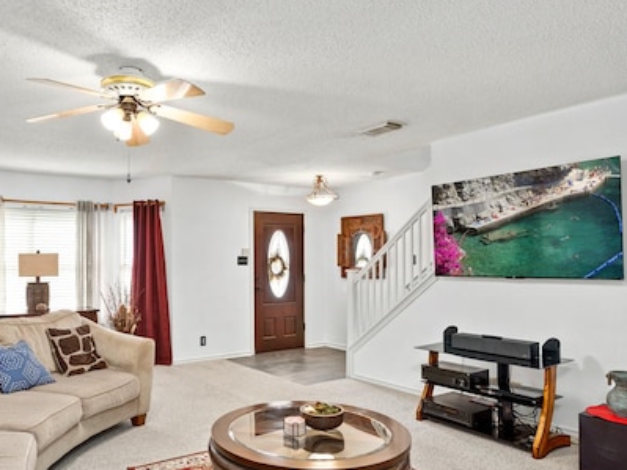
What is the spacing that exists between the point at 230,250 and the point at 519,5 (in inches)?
204

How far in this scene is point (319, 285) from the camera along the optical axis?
823 centimetres

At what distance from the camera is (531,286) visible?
4.42 metres

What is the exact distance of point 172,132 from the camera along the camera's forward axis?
4.41 metres

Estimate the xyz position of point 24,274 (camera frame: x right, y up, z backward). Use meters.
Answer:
(-3.27, -0.44, -5.44)

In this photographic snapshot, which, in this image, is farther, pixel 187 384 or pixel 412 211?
pixel 412 211

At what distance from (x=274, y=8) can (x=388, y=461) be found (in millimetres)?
2095

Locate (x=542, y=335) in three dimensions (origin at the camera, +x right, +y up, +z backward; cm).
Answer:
(180, -81, -434)

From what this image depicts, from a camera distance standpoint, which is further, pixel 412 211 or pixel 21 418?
pixel 412 211

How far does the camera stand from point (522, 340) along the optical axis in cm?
430

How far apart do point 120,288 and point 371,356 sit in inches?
134

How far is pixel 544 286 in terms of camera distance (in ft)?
14.2

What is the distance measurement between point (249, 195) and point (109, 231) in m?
2.01

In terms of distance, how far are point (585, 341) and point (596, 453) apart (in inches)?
37.2

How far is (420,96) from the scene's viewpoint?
3726 millimetres

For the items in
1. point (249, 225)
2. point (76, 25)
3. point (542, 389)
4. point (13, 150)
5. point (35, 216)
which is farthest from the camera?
point (249, 225)

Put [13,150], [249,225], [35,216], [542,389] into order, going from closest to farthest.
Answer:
[542,389]
[13,150]
[35,216]
[249,225]

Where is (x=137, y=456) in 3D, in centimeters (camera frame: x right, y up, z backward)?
(-120, -152, -332)

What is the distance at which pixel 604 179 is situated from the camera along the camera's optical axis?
4.00 meters

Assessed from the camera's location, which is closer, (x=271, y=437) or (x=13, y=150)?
(x=271, y=437)

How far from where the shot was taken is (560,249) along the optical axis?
13.7ft

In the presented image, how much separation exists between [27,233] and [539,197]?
18.5ft

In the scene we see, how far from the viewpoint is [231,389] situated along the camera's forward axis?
5250 mm
